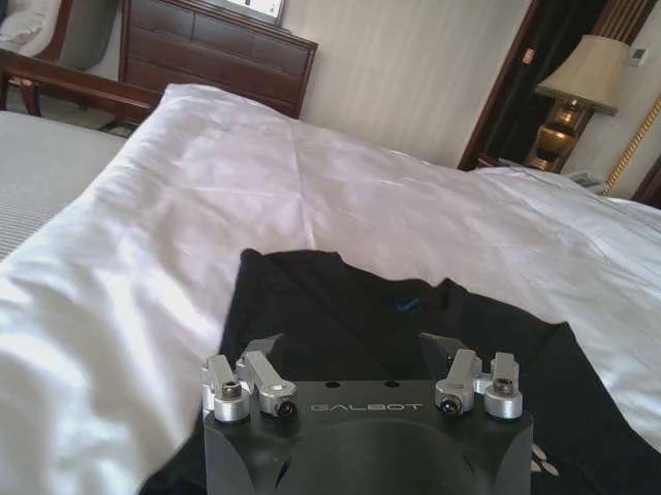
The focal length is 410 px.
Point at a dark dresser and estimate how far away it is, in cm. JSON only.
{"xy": [196, 41], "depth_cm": 250.5}
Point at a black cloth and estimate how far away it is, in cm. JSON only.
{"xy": [349, 324], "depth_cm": 40.1}
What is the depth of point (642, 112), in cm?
209.1
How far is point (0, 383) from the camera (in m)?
0.25
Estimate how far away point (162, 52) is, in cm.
249.9
